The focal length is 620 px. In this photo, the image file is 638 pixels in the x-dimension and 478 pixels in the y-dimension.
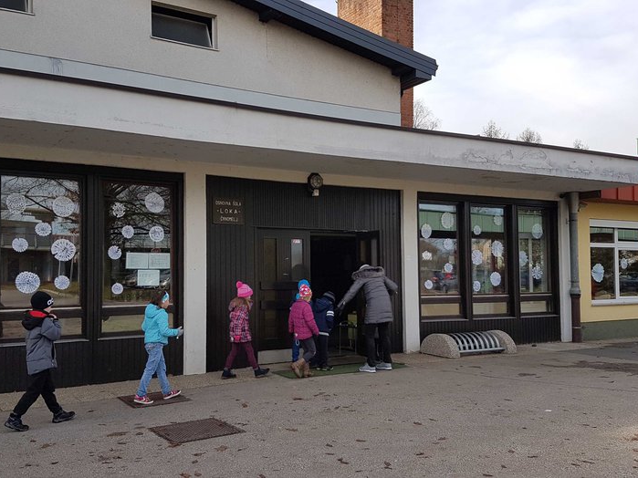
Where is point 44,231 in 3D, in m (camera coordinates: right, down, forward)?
(-3.73, -0.11, 8.17)

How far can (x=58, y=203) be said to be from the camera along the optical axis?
8300 mm

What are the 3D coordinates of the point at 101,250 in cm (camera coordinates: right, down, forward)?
(-306, 16, 851)

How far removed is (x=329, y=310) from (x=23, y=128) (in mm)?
5066

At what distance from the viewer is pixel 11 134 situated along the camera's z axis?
7328mm

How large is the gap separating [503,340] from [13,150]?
8.91m

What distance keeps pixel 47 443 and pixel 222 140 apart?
4199 mm

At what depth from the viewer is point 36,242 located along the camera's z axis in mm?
8107

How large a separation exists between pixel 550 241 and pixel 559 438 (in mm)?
8509

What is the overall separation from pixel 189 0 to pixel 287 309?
5430 mm

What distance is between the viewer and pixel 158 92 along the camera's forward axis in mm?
7512

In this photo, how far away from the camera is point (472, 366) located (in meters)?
10.1

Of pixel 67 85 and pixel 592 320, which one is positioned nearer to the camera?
pixel 67 85

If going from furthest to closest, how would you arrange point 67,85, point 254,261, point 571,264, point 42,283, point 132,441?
1. point 571,264
2. point 254,261
3. point 42,283
4. point 67,85
5. point 132,441

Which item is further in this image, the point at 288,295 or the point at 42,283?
the point at 288,295

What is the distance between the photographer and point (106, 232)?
28.3 ft

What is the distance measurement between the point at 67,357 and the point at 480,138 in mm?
7270

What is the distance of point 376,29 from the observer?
16442 mm

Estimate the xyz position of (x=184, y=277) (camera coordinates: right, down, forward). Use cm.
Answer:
(-200, 58, 906)

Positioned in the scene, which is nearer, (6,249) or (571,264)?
(6,249)

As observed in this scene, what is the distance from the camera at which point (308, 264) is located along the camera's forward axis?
34.6 ft

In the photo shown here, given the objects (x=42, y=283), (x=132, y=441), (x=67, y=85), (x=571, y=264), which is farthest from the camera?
(x=571, y=264)

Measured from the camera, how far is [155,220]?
9.07 m
